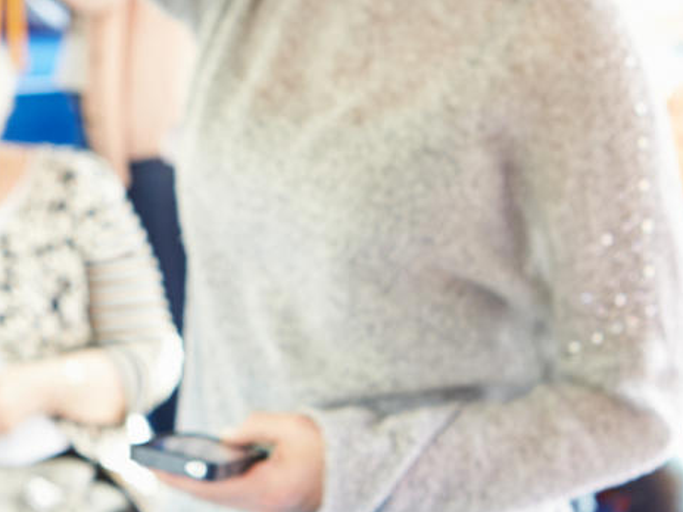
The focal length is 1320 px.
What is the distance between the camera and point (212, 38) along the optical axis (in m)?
1.15

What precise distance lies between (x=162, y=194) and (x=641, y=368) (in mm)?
1542

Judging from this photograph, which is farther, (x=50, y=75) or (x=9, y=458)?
(x=50, y=75)

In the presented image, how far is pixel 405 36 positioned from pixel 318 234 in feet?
0.55

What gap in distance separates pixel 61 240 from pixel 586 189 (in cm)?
126

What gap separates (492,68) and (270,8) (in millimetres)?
231

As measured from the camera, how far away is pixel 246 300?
3.67 ft

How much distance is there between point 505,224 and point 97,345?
3.90ft

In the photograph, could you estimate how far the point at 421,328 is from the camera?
1.05 metres

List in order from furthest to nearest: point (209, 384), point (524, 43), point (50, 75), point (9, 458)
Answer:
point (50, 75), point (9, 458), point (209, 384), point (524, 43)

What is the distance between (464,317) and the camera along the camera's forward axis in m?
1.06

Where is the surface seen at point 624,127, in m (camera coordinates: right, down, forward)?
(0.21, -0.10, 0.98)

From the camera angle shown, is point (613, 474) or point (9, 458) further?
point (9, 458)

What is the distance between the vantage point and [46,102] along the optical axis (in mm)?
2641

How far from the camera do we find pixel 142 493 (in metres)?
2.02

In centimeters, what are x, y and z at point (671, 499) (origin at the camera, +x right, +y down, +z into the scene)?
(58, 43, 231)

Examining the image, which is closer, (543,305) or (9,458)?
(543,305)

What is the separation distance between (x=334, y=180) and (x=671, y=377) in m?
0.31

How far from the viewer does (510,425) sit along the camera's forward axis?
3.35ft

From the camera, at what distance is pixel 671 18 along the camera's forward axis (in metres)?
4.29

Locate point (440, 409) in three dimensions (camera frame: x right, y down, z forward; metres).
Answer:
(0.08, 0.12, 1.04)

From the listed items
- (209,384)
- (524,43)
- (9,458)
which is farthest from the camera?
(9,458)

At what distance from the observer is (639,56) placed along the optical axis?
39.6 inches
